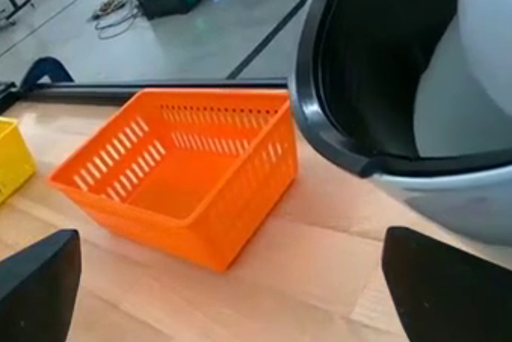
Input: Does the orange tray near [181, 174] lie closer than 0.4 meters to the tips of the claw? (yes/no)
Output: Yes.
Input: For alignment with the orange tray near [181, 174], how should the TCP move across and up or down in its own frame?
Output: Left by 0.018 meters, down by 0.082 meters.
